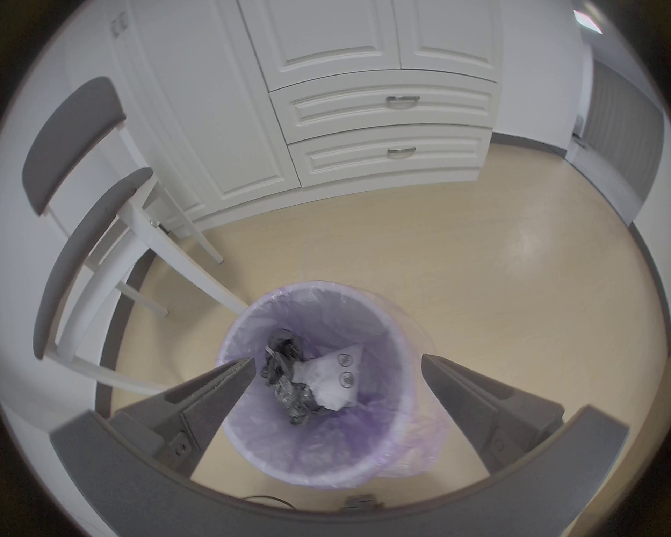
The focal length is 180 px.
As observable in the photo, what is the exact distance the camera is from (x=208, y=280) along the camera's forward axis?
28.1 cm

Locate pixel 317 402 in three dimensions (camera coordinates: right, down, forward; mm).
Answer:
(-25, 191, 223)

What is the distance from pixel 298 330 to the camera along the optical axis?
0.830ft

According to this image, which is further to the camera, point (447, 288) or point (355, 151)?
point (355, 151)

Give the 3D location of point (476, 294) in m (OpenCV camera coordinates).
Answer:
(0.374, 0.067, 0.407)

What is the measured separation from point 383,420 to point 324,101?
716mm

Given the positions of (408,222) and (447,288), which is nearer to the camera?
(447,288)

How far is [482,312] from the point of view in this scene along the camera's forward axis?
37.7 cm

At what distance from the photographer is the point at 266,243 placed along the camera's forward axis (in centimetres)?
65.9

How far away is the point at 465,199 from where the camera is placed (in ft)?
2.008

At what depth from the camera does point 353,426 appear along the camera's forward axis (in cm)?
17.4

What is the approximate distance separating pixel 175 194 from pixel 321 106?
715mm

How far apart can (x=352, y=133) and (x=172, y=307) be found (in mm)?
943

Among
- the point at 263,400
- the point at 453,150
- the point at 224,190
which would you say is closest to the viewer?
the point at 263,400

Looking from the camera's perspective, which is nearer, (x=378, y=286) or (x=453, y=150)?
(x=378, y=286)

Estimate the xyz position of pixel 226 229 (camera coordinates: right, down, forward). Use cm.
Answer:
(-52.2, -18.8, 78.0)

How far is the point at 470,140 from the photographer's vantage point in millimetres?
508

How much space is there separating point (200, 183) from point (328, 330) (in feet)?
2.590

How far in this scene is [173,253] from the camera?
8.44 inches

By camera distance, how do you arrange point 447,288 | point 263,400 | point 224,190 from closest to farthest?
point 263,400
point 447,288
point 224,190

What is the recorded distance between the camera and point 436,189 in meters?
0.672

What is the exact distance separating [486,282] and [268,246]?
0.722 metres

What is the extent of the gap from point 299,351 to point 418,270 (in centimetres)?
38.8
